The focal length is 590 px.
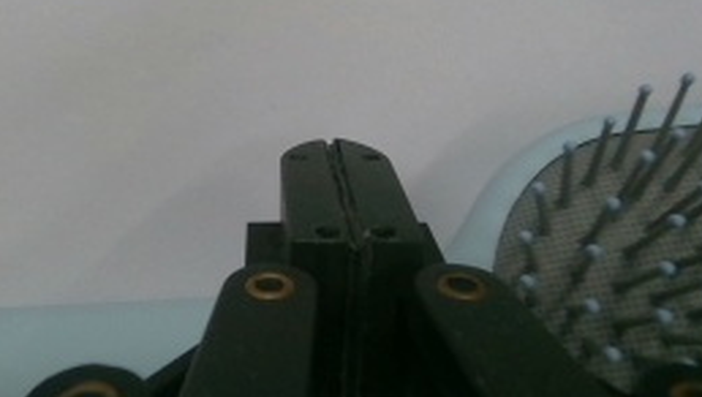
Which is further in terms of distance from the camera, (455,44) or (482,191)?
(455,44)

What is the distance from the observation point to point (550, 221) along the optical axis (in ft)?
0.346

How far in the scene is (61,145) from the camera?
13.1 cm

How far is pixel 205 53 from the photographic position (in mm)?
141

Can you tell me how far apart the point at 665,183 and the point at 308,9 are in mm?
87

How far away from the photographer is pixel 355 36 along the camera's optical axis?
0.143 meters

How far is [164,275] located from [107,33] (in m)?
0.067

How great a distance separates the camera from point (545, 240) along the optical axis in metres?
0.104

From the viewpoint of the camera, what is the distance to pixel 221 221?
0.125 metres

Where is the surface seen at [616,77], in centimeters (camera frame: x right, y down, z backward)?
(5.9, -2.8, -14.0)

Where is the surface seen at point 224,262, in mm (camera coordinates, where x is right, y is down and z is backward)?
(-27, 13, -122)

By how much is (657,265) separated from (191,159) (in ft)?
0.299

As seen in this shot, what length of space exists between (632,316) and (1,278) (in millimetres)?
120

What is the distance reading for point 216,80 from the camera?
5.45 inches

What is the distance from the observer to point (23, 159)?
0.425 feet

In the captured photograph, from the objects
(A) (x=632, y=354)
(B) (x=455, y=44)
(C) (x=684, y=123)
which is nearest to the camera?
(A) (x=632, y=354)

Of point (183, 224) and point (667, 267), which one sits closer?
point (667, 267)

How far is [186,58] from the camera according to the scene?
14.1 cm

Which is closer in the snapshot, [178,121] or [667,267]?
[667,267]

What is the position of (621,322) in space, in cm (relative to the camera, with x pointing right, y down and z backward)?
(4.2, 1.9, -10.0)

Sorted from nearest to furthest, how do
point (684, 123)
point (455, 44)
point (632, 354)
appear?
1. point (632, 354)
2. point (684, 123)
3. point (455, 44)

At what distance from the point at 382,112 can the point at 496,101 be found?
0.084 feet

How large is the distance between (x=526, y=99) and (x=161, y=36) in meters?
0.089
